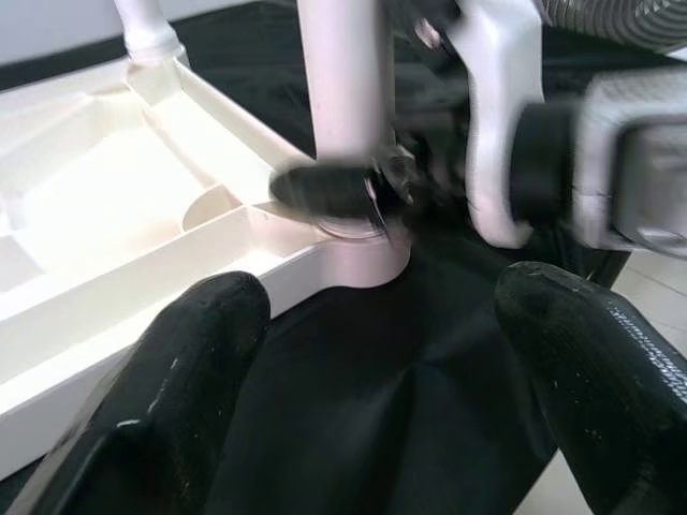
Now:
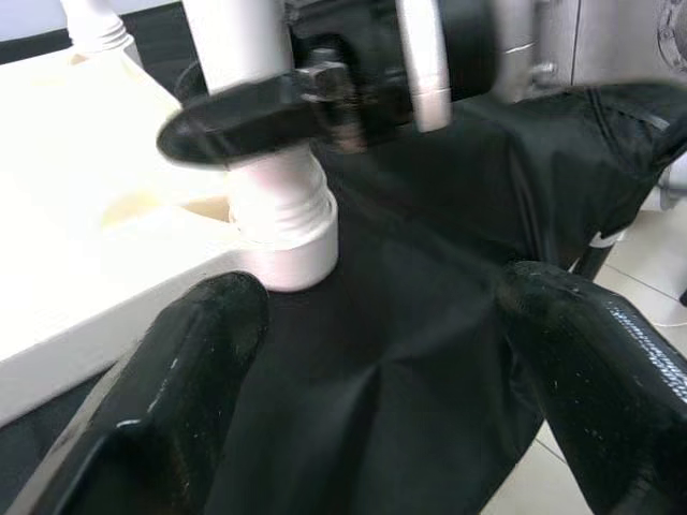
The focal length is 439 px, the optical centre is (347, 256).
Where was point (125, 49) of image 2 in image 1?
[178, 59]
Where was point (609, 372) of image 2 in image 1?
on the gripper
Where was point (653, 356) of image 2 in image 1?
on the gripper
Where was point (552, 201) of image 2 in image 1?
hidden
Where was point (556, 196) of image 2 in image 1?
hidden
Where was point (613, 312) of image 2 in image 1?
on the gripper
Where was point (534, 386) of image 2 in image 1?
on the gripper
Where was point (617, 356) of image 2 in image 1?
on the gripper
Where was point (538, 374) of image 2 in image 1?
on the gripper
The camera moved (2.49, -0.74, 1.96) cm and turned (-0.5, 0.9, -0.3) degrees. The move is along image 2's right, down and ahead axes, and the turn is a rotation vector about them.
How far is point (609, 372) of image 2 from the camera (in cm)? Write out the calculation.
In image 1: it moves with the camera, so can't triangulate
Depth by eye: about 6.3 cm
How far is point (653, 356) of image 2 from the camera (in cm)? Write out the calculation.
In image 1: it moves with the camera, so can't triangulate
Depth by eye: about 6.1 cm
